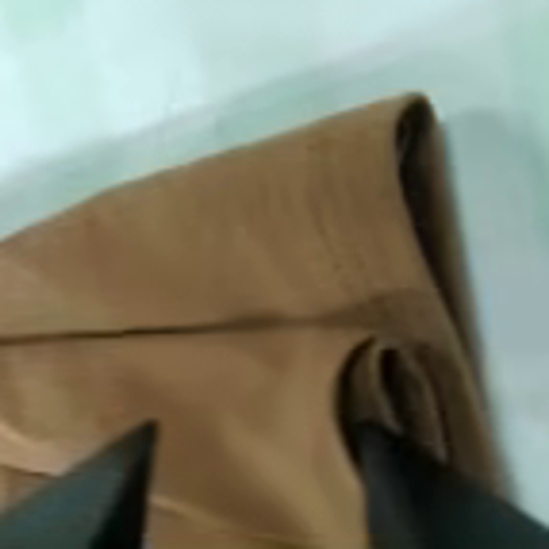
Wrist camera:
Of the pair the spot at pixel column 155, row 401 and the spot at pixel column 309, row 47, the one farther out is the spot at pixel column 155, row 401.
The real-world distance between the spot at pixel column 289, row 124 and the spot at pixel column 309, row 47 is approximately 2 centimeters.
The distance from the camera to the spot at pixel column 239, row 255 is 19 centimeters.
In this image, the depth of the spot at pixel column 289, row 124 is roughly 20 centimeters.
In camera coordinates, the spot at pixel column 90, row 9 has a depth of 24 centimeters.
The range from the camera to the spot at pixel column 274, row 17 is 19 centimeters.
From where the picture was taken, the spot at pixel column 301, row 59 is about 19 centimeters away.
